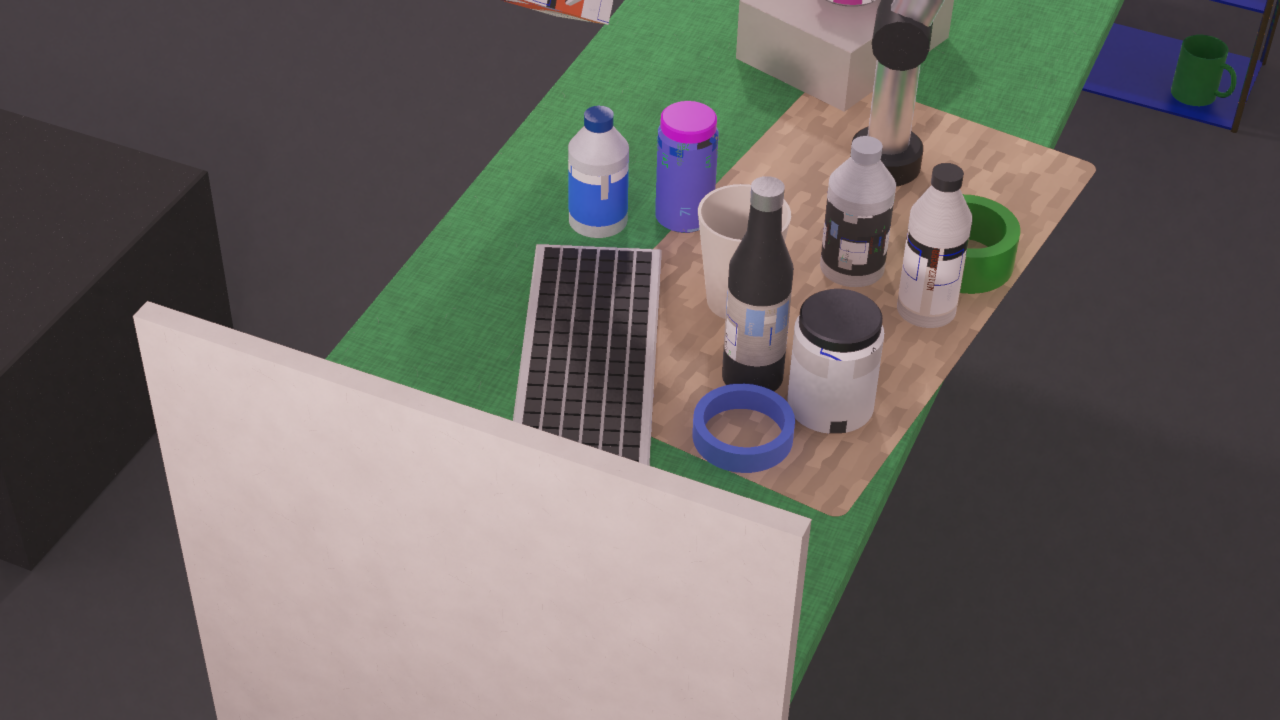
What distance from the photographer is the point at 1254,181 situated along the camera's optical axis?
3.503 m

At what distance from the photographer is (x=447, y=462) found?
4.972ft

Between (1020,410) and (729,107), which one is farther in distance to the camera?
(1020,410)

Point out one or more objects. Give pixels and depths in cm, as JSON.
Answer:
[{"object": "bottle", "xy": [935, 251], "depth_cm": 187.4}]

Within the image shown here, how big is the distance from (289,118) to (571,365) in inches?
73.77

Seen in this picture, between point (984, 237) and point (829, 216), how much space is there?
0.192 meters

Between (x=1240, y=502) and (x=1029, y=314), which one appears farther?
(x=1029, y=314)

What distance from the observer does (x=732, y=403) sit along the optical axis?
1843mm

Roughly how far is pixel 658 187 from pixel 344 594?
1.896 feet

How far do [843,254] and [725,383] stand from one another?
0.199 m

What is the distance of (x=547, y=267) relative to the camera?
1.972 metres

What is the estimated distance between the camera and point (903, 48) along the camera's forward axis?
6.536 feet

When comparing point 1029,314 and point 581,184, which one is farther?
point 1029,314

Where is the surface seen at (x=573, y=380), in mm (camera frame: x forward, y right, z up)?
(1849, -64, -20)

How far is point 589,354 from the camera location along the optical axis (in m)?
1.881

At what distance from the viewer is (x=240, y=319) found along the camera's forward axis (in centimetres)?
317.1

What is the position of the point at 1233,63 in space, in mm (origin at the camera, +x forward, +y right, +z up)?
(3774, 1158, 578)

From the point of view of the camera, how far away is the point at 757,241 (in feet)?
5.747
